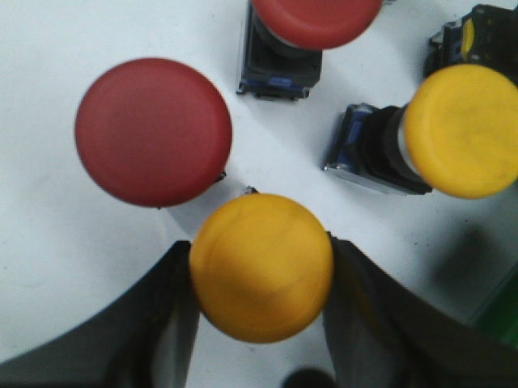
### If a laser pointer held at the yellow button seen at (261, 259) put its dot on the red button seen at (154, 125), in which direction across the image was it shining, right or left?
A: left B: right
A

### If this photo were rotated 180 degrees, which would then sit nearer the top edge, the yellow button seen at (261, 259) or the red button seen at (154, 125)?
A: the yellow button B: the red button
A

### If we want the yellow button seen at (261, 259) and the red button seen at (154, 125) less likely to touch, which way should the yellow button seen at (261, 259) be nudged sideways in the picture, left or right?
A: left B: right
B

